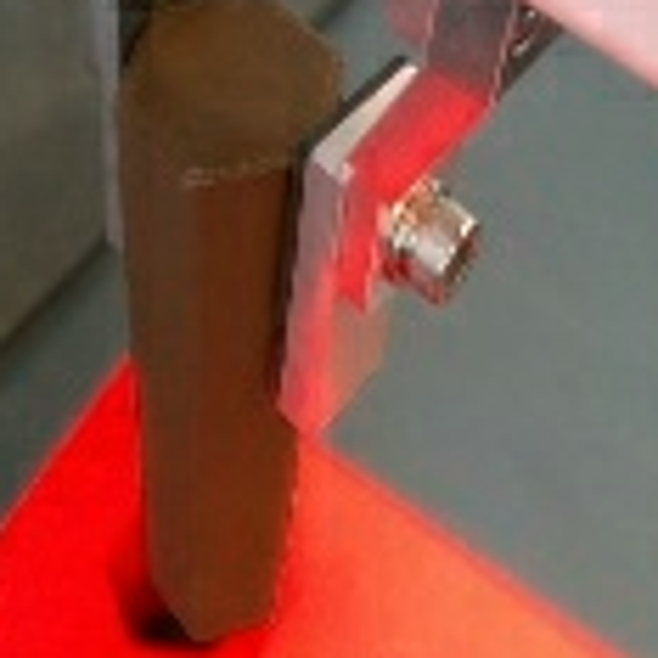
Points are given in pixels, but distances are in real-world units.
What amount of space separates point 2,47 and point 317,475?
15.9cm

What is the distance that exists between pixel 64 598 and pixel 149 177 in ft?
0.352

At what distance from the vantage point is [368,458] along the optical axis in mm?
293

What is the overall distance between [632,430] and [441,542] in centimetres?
11.9

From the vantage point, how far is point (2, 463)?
0.270m

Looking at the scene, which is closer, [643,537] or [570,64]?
[643,537]

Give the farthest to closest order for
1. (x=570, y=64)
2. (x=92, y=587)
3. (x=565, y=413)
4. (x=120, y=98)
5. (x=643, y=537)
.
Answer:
1. (x=570, y=64)
2. (x=565, y=413)
3. (x=643, y=537)
4. (x=92, y=587)
5. (x=120, y=98)

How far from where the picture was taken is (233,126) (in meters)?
0.118

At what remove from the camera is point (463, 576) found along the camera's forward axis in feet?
0.715

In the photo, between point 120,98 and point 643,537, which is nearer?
point 120,98

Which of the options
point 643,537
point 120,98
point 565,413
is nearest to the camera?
point 120,98

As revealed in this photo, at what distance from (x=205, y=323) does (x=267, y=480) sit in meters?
0.038

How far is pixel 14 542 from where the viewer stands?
7.98 inches

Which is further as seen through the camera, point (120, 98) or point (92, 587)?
point (92, 587)

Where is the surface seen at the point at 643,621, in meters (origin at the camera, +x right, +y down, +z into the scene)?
(0.094, 0.067, 0.278)

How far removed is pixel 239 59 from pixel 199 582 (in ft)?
0.257

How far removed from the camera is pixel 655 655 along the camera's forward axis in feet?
0.894

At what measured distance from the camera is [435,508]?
0.287m

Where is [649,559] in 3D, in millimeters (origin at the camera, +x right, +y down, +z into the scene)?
(99, 55, 289)

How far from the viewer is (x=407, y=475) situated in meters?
0.292

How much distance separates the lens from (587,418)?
0.314 metres

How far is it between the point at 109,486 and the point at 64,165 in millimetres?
123

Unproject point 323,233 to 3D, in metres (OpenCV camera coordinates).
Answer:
(-0.001, -0.009, 0.115)
